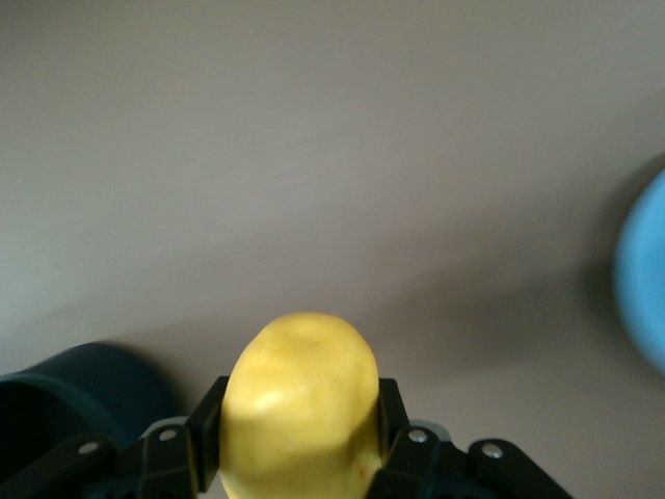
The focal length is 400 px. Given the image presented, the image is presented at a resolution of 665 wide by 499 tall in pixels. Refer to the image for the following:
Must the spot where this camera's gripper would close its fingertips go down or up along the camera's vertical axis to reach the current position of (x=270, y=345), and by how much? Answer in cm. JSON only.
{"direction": "up", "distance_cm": 2.7}

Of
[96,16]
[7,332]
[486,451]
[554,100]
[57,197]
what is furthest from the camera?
[7,332]

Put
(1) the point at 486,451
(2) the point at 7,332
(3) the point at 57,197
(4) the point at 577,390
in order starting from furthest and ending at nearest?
(2) the point at 7,332 > (3) the point at 57,197 > (4) the point at 577,390 > (1) the point at 486,451

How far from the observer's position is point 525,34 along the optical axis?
29.4 centimetres

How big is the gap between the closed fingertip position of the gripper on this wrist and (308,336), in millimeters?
39

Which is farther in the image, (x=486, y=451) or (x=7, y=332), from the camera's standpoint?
(x=7, y=332)

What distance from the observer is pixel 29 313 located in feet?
1.329

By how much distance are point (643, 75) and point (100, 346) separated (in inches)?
19.85

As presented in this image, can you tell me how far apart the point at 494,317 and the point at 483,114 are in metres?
0.161

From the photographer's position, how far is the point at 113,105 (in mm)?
362

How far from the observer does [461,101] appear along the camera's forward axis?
309mm

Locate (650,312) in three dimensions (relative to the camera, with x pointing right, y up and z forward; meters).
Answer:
(0.231, -0.045, 0.291)

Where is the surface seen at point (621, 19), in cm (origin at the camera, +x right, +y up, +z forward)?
(20.2, 16.4, 28.2)

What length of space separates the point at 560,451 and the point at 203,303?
1.101 ft

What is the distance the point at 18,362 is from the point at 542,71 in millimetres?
560

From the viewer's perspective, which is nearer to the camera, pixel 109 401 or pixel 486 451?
pixel 486 451

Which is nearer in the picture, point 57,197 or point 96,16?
point 96,16

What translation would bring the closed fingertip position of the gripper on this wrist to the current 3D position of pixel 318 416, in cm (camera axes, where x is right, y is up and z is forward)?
(0.6, 1.0, -4.2)

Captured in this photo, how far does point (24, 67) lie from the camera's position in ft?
1.224

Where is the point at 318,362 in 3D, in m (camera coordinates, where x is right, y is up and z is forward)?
(-0.005, -0.036, 0.131)

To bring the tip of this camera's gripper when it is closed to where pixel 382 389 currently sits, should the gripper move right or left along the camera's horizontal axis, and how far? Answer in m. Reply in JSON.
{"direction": "right", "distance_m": 0.028}

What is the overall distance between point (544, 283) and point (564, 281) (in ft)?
0.048

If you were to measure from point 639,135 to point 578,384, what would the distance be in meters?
0.196

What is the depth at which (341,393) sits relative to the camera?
5.04 inches

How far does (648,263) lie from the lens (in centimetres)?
29.0

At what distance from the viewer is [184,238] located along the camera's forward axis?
367 mm

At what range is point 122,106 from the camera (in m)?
0.361
